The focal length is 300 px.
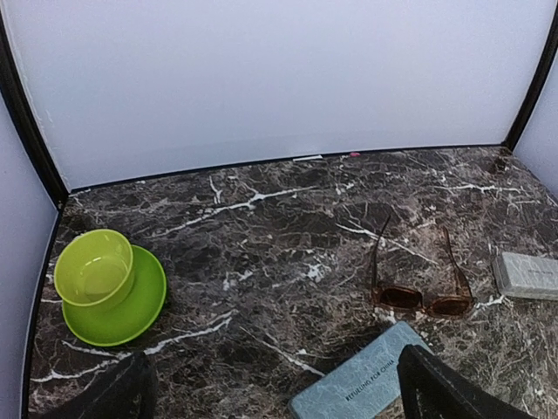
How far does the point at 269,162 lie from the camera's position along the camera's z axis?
55.3cm

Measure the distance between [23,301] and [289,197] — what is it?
0.475m

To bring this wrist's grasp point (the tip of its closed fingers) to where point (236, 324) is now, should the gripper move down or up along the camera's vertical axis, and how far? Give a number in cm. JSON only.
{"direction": "down", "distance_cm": 8.0}

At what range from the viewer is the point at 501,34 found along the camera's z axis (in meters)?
0.459

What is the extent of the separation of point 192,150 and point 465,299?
0.500 meters

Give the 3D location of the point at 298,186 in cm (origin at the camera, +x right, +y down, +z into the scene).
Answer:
(4.6, -4.2, 51.0)

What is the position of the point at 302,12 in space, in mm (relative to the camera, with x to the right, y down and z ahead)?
(47, -309, 397)

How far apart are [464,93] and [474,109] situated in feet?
0.242

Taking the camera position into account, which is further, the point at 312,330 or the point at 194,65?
the point at 194,65

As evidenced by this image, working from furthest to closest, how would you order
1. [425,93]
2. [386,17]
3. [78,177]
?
1. [425,93]
2. [78,177]
3. [386,17]

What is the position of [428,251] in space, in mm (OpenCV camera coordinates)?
(242, 63, 416)

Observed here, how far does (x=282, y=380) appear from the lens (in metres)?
0.290

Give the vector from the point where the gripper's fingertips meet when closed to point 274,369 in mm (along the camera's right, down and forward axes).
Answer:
(0, 120, 205)

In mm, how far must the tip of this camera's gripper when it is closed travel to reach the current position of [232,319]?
263

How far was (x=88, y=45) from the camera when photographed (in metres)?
0.349

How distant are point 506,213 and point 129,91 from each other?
0.741 metres

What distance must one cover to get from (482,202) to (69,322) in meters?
0.723

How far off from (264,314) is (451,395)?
0.995ft

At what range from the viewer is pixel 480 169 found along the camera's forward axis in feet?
1.903

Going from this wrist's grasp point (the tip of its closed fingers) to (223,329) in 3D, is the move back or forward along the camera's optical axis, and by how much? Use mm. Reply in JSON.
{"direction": "forward", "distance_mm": 238}

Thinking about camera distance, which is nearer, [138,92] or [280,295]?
[280,295]

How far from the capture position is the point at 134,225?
436mm

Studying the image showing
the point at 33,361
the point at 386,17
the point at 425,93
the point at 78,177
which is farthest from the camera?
the point at 425,93

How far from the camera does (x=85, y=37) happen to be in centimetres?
33.9

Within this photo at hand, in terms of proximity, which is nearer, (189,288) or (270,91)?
(189,288)

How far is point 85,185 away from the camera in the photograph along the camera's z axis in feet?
1.707

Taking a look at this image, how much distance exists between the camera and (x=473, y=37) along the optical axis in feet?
1.516
